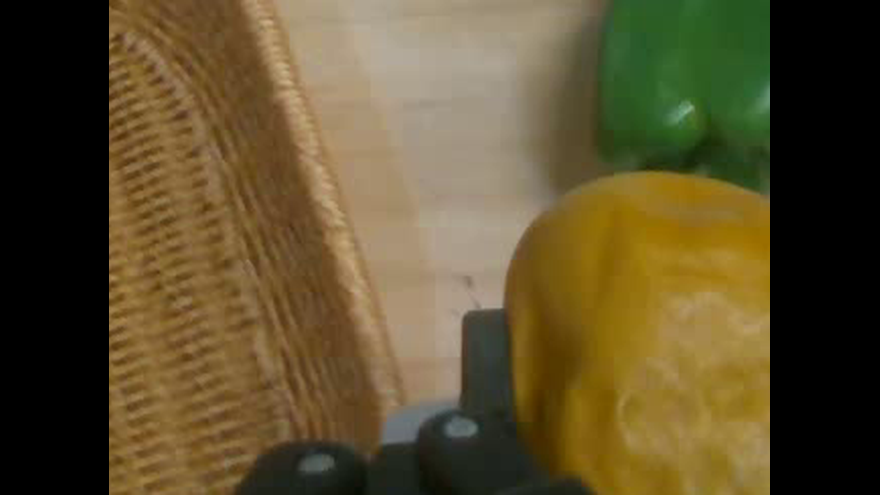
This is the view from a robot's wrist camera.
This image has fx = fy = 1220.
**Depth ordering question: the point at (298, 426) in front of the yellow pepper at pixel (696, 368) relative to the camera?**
No

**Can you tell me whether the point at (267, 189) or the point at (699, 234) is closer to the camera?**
Should be the point at (699, 234).

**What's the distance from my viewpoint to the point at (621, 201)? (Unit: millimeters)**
Around 179 mm.

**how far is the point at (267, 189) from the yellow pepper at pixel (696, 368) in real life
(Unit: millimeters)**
Just about 253 mm.

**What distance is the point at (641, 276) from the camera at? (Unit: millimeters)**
Estimated at 163 mm.

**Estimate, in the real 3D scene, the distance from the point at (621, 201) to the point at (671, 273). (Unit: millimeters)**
Roughly 19 mm.

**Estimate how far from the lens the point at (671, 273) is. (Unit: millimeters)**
Looks like 163 mm.

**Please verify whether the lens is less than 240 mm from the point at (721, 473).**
Yes

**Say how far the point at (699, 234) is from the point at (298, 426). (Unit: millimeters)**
About 233 mm.

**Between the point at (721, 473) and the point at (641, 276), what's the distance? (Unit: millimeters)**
Estimated: 28 mm.

